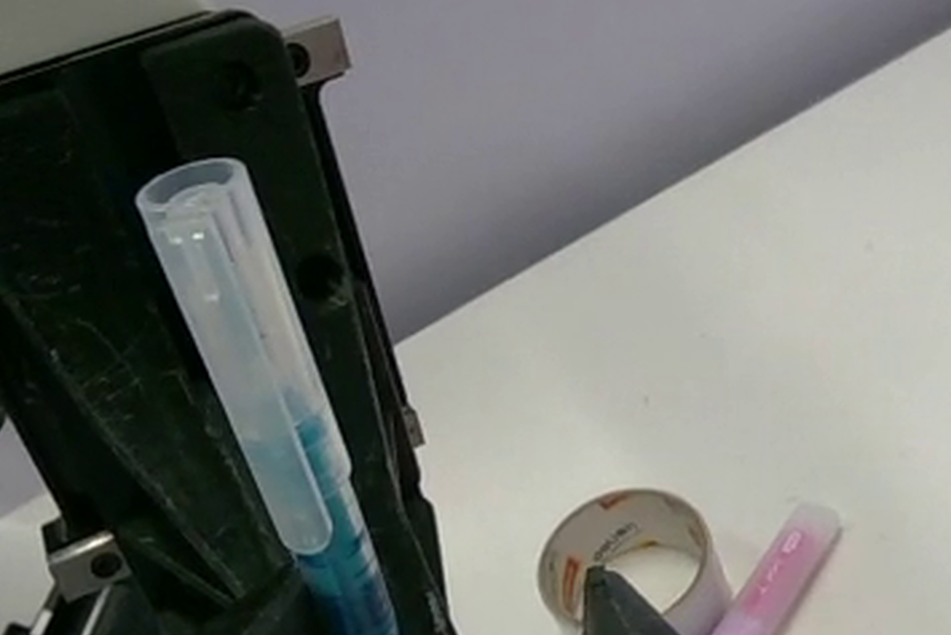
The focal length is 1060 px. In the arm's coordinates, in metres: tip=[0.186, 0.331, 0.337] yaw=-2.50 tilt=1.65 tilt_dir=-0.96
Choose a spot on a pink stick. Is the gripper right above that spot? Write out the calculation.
Pink stick: pixel (767, 588)
Going straight down, the gripper lands at: (448, 593)
Gap right in the image ≈ 0.026 m
Gap up in the image ≈ 0.212 m
Image right, in the arm's axes = (cos(yaw), sin(yaw)) = (cos(-2.50), sin(-2.50)) = (-0.801, -0.598)
Image up, in the arm's axes = (-sin(yaw), cos(yaw)) = (0.598, -0.801)
Move = gap right × image right + gap up × image up = 0.026 × (-0.801, -0.598) + 0.212 × (0.598, -0.801) = (0.106, -0.185) m
Goal = tip + move = (0.186, 0.331) + (0.106, -0.185) = (0.292, 0.146) m
Length of the move = √(0.106² + (-0.185)²) = 0.213 m
Lined up (within 0.02 m)? 0.213 ≥ 0.02, so no
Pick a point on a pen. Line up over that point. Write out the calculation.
Pen: pixel (328, 561)
Going straight down, the gripper lands at: (448, 593)
Gap right in the image ≈ -0.009 m
Gap up in the image ≈ -0.006 m (measured parallel to the ground, though from here the point appears above the landing spot)
Image right, in the arm's axes = (cos(yaw), sin(yaw)) = (cos(-2.50), sin(-2.50)) = (-0.801, -0.598)
Image up, in the arm's axes = (-sin(yaw), cos(yaw)) = (0.598, -0.801)
Move = gap right × image right + gap up × image up = -0.009 × (-0.801, -0.598) + (-0.006) × (0.598, -0.801) = (0.004, 0.010) m
Goal = tip + move = (0.186, 0.331) + (0.004, 0.010) = (0.190, 0.341) m
Length of the move = √(0.004² + 0.010²) = 0.011 m
Lined up before moving (within 0.02 m)? 0.011 < 0.02, so yes
